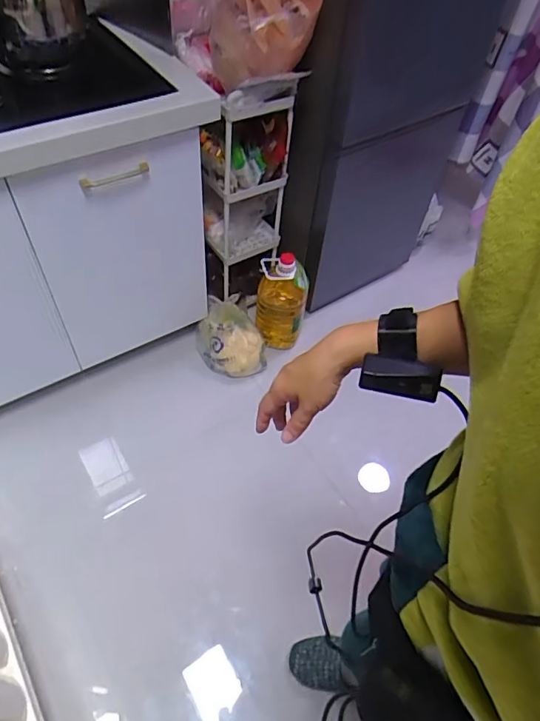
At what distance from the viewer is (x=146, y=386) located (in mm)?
1531

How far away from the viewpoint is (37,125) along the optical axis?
884 millimetres

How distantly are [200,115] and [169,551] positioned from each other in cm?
114.2

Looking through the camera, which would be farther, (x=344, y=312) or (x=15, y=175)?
(x=344, y=312)

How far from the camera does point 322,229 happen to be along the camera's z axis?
1.561 meters

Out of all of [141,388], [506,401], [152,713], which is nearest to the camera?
[506,401]

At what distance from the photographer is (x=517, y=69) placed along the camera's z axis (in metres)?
1.522

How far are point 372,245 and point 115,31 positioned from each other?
0.964 metres

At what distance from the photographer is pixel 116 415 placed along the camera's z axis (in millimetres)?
1508

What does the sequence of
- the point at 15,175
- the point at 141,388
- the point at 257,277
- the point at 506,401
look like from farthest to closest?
1. the point at 257,277
2. the point at 141,388
3. the point at 15,175
4. the point at 506,401

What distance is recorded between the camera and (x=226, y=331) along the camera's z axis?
150.9cm

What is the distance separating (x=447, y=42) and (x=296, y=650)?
5.175 feet

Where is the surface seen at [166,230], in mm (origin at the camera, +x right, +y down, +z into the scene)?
(-282, -352, 1351)

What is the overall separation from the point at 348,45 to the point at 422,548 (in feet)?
3.728

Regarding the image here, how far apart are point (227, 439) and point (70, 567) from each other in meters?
0.581

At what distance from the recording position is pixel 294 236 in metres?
1.551

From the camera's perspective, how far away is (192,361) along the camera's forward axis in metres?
1.566

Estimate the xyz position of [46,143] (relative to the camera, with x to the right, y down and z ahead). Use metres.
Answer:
(-0.408, -0.395, 0.908)

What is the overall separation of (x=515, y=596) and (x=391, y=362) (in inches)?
8.42

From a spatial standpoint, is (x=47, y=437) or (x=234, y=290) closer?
(x=47, y=437)

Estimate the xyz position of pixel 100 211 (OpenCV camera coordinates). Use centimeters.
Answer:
(-38.9, -34.3, 114.7)

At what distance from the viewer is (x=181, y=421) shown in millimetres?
1541

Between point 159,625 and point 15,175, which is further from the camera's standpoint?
point 159,625
